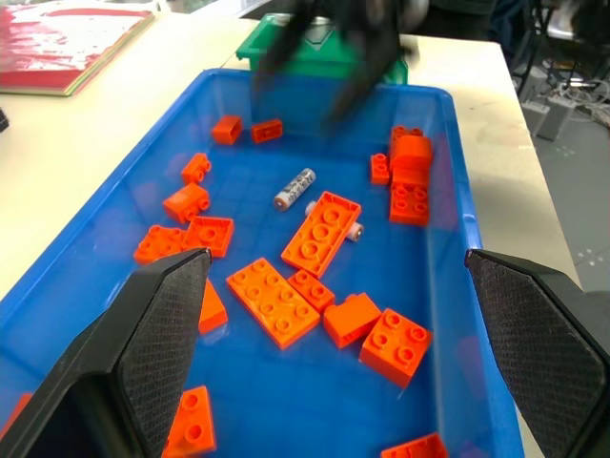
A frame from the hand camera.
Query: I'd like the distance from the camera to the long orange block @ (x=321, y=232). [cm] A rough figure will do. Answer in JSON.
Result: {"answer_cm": 27}
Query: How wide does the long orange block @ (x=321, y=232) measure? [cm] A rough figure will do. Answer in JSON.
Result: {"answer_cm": 3}
